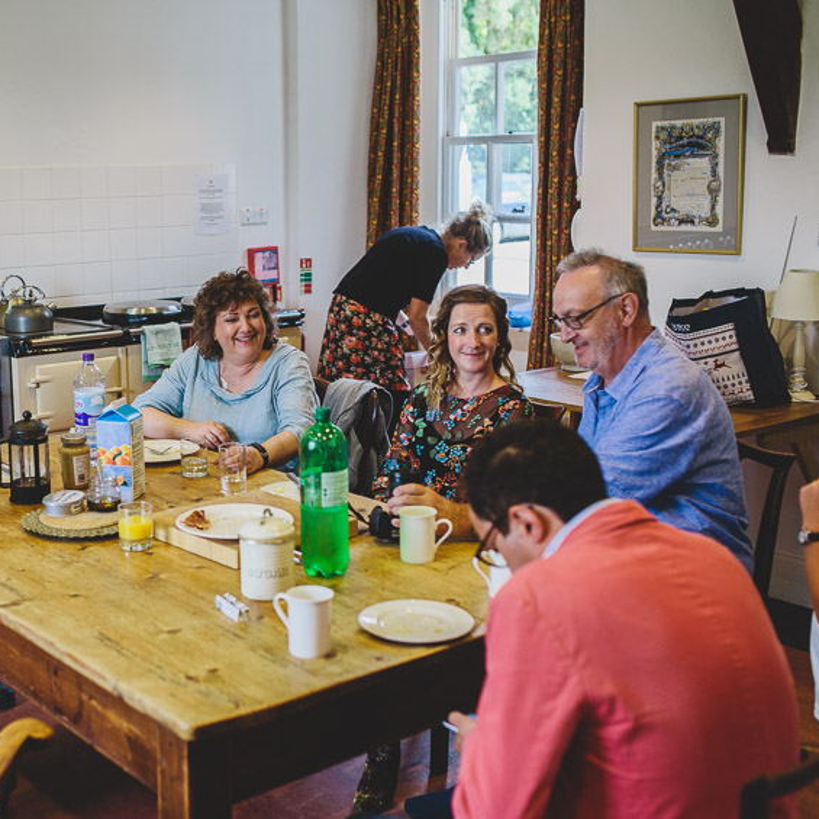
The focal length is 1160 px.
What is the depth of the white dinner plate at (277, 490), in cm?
287.3
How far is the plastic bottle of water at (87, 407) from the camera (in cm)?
321.3
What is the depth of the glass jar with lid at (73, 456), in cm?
300.2
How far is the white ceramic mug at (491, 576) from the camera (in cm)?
215.2
